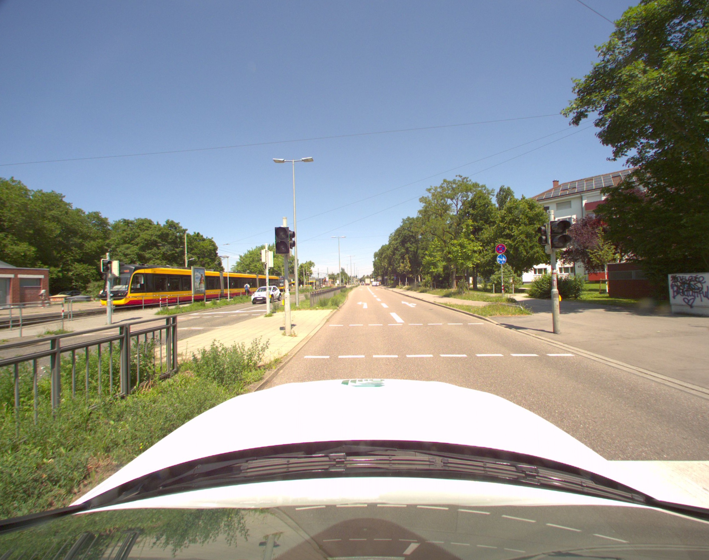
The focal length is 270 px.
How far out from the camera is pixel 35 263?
46286 mm

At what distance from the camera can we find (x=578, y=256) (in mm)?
29838

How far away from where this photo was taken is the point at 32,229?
1795 inches

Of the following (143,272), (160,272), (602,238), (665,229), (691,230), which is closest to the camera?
(691,230)

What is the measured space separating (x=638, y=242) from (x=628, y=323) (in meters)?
6.24

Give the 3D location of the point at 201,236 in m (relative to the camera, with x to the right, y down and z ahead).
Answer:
(-44.07, -11.60, 74.11)

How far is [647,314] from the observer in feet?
30.4

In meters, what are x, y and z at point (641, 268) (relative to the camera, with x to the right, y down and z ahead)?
(12.59, -0.44, 11.83)

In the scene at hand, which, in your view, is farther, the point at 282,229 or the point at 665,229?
the point at 665,229

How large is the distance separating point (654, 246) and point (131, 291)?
102ft

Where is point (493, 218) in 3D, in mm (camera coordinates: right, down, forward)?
(18129, -7953, 35751)

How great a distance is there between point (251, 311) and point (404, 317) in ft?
32.8

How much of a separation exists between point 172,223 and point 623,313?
6589cm

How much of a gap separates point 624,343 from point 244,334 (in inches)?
365

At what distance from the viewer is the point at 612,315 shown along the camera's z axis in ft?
30.8

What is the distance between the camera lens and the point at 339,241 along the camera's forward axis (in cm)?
4178

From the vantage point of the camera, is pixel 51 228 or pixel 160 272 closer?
pixel 160 272

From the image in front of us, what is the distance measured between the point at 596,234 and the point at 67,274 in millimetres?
96779

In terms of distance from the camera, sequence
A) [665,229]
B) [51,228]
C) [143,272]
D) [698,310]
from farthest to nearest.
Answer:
[51,228] → [143,272] → [665,229] → [698,310]

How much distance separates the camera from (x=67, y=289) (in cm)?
6181

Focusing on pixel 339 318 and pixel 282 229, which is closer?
pixel 282 229

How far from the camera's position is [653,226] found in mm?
10805

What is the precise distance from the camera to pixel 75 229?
59.8 m
